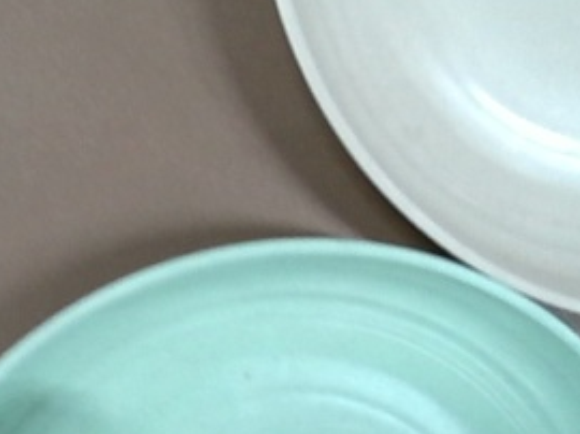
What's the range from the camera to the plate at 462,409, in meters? 0.211
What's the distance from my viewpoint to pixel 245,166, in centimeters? 20.6
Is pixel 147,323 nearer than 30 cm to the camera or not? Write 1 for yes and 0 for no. 1
